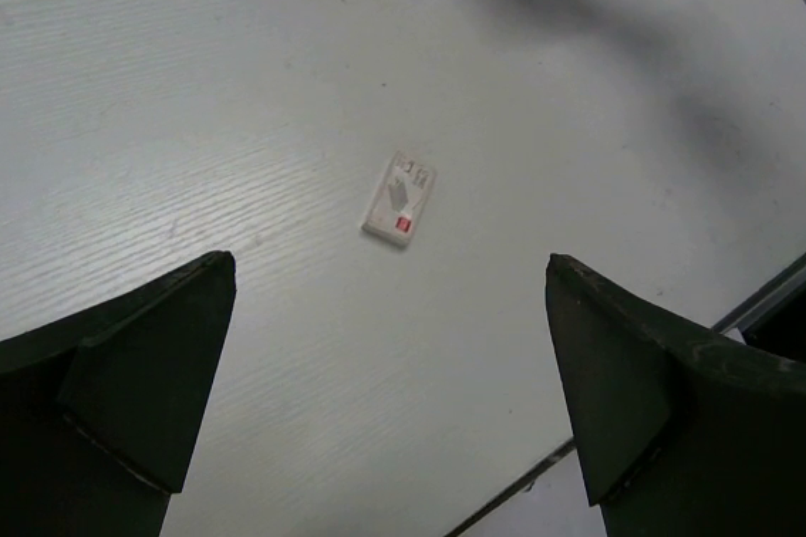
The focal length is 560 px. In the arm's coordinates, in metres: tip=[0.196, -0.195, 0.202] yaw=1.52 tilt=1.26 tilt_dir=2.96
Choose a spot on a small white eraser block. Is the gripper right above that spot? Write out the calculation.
Small white eraser block: at (407, 183)
Spot straight below the gripper: (274, 339)
Offset right in the image ≈ 0.073 m
Offset up in the image ≈ 0.099 m
Image right, in the arm's axes = (cos(yaw), sin(yaw)) = (cos(1.52), sin(1.52)) = (0.051, 0.999)
Image up, in the arm's axes = (-sin(yaw), cos(yaw)) = (-0.999, 0.051)
Move = offset right * image right + offset up * image up = 0.073 * (0.051, 0.999) + 0.099 * (-0.999, 0.051) = (-0.095, 0.078) m
New position = tip + move = (0.196, -0.195) + (-0.095, 0.078) = (0.101, -0.117) m
Distance to move = sqrt((-0.095)^2 + 0.078^2) = 0.123 m
Lined up (within 0.02 m)? 0.123 >= 0.02, so no
